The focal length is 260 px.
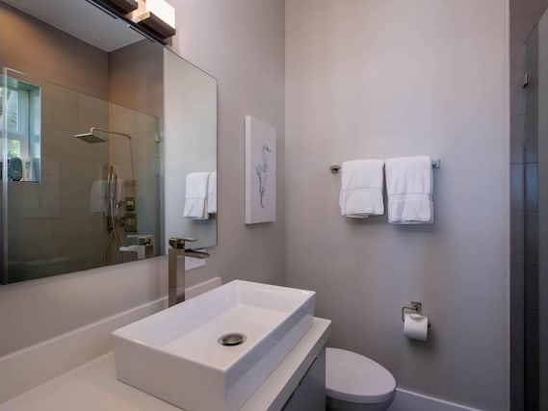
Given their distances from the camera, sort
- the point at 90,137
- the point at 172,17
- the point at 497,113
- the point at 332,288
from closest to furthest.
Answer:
the point at 90,137 < the point at 172,17 < the point at 497,113 < the point at 332,288

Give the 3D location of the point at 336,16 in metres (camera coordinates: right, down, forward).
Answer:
(0.45, -1.35, 1.86)

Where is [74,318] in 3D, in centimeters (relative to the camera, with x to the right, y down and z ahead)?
(-60, 34, 82)

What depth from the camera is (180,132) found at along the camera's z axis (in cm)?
118

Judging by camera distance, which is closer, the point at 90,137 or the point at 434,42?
the point at 90,137

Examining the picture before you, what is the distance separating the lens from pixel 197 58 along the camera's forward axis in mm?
1258

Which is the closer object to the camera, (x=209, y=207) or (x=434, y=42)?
(x=209, y=207)

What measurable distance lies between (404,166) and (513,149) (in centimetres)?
56

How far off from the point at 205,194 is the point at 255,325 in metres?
0.64

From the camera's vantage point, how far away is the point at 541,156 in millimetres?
1178

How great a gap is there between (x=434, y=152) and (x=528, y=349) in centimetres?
115

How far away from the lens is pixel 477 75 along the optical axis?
1.48 m

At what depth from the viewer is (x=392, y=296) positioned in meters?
1.69

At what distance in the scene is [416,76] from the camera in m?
1.63

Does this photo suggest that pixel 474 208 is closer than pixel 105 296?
No

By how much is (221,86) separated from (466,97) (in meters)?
1.43

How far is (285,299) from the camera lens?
108cm

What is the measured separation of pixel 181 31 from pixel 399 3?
143 centimetres

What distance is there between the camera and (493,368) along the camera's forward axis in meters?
1.46

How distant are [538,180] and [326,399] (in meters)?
1.50

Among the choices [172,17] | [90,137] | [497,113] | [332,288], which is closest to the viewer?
[90,137]

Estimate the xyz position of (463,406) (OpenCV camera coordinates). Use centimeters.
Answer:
(115, 122, 153)

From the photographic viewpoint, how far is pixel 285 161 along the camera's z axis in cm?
206
